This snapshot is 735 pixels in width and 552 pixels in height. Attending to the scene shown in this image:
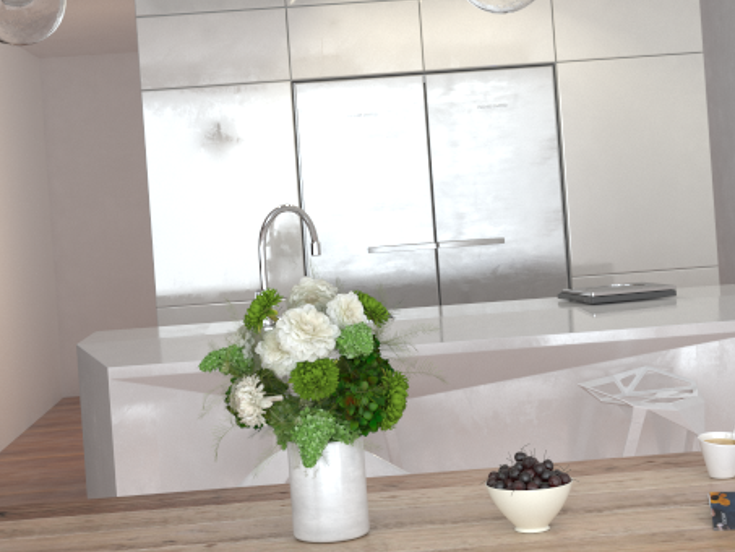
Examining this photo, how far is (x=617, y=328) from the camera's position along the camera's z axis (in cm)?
424

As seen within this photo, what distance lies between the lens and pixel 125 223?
34.8ft

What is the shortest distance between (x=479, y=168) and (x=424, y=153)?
0.80 ft

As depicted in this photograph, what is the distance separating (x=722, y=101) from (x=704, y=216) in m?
0.85

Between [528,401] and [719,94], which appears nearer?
[528,401]

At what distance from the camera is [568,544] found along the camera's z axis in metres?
2.31

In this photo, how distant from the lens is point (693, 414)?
3902 mm

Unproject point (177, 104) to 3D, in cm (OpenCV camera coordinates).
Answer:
(-80, -72, 602)

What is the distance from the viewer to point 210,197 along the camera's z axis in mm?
6045

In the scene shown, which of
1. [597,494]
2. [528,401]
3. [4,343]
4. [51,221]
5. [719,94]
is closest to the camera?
[597,494]

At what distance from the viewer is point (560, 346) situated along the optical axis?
13.8 ft

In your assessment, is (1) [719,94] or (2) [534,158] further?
(1) [719,94]

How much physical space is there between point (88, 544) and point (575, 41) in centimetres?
409

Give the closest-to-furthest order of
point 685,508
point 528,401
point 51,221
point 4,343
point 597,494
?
1. point 685,508
2. point 597,494
3. point 528,401
4. point 4,343
5. point 51,221

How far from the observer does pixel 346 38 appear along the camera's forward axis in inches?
238

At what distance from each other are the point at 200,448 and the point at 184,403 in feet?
0.46

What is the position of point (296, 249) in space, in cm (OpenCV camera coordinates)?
(-30, -11, 608)

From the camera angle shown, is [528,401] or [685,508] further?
[528,401]

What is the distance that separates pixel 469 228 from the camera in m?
6.13

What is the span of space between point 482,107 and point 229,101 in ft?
3.52

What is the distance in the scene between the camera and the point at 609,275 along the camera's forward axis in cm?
616

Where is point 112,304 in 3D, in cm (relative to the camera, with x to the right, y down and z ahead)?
(-188, 21, 1062)

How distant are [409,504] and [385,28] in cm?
367
